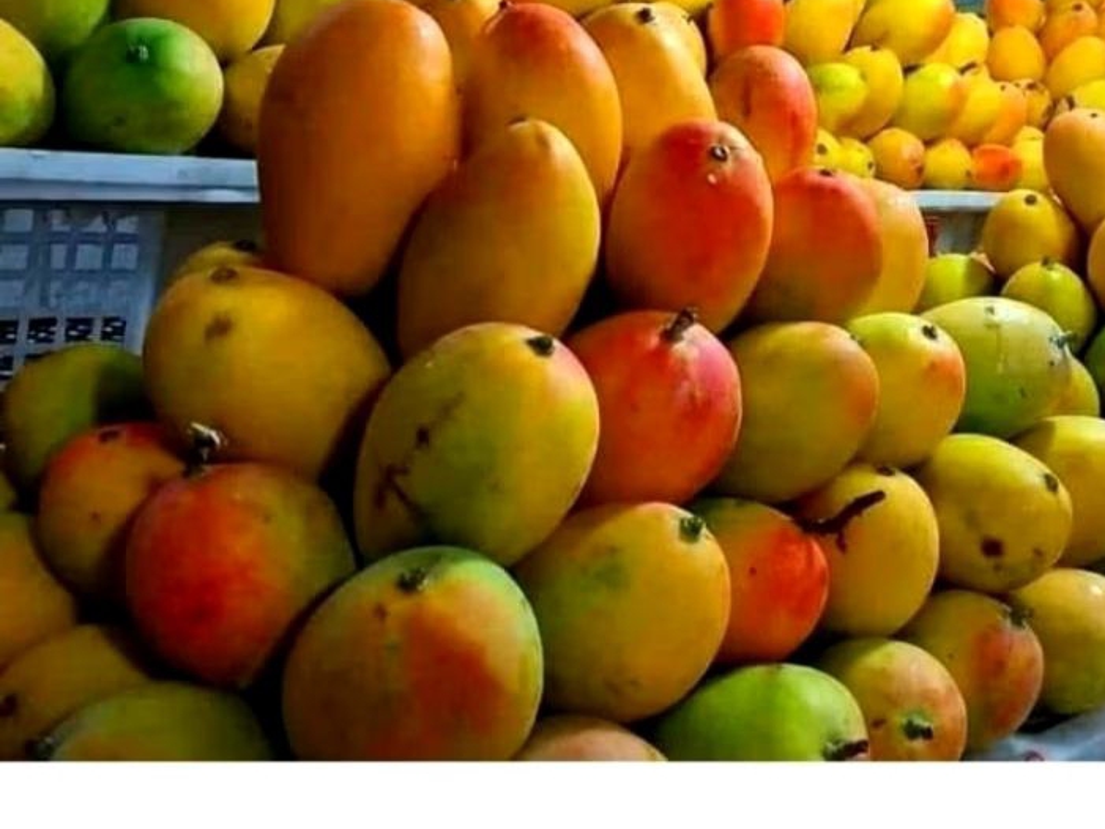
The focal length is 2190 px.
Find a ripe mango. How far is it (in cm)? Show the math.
Position in the image: (257, 363)
Edge pixels: (150, 319), (364, 404)
Size in the image = sqrt((364 - 150)^2 + (404 - 319)^2) = 230 px
Actual size: about 9.6 cm
Distance from the camera = focal length * actual size / size in the image = 2190 * 9.6 / 230 = 91.4 cm
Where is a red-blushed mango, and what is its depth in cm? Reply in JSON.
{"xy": [363, 122], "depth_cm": 93.0}
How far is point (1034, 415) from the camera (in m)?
1.148
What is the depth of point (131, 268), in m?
1.165
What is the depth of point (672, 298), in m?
0.953
